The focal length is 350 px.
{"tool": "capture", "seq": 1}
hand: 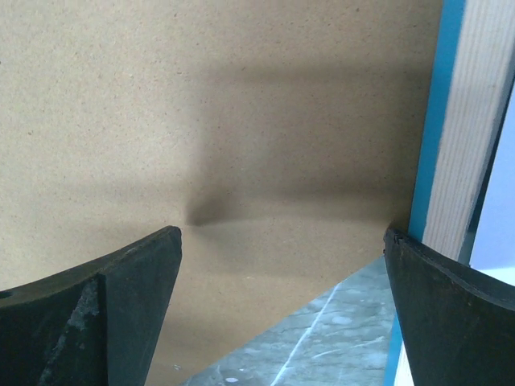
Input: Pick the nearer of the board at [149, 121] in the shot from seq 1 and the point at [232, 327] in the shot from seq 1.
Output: The board at [149, 121] in the shot from seq 1 is the nearer one.
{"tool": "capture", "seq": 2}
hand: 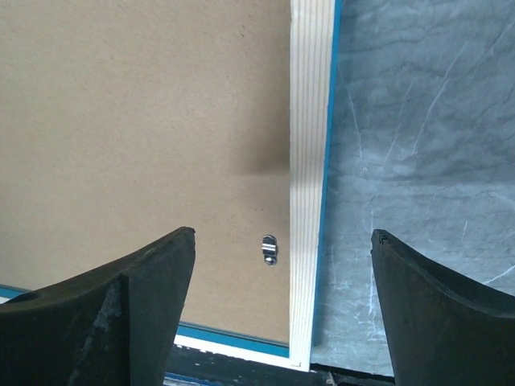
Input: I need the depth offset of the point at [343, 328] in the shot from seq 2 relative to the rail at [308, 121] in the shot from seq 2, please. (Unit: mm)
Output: The point at [343, 328] in the shot from seq 2 is farther by 97 millimetres.
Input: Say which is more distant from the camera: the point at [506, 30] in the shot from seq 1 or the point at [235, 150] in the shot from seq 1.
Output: The point at [235, 150] in the shot from seq 1 is the farther one.
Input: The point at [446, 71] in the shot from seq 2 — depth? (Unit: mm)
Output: Around 127 millimetres.
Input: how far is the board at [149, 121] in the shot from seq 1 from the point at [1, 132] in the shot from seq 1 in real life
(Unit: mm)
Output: Roughly 70 millimetres.
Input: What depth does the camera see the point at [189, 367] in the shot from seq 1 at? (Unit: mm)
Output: Close to 237 millimetres.
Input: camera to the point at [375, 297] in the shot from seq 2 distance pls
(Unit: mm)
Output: Close to 215 millimetres.
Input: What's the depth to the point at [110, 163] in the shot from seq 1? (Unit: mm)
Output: Depth: 160 millimetres.
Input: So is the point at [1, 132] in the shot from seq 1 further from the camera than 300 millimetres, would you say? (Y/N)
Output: N.
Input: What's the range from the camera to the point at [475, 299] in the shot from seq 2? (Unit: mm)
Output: Somewhere near 71 millimetres.
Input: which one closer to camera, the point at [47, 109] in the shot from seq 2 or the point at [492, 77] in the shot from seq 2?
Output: The point at [492, 77] in the shot from seq 2 is closer.
